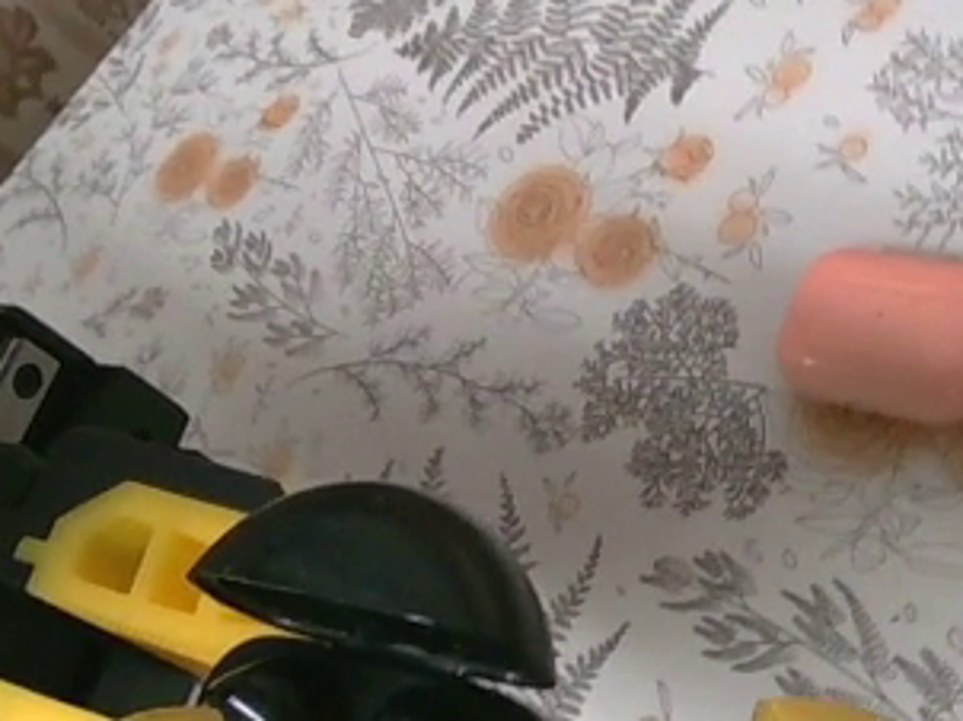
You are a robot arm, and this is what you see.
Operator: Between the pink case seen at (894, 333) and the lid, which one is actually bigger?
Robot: The pink case
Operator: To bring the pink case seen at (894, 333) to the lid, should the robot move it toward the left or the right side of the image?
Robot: Left
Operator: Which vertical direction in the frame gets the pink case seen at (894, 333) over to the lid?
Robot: Down
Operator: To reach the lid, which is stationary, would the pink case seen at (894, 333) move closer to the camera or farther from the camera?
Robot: Closer
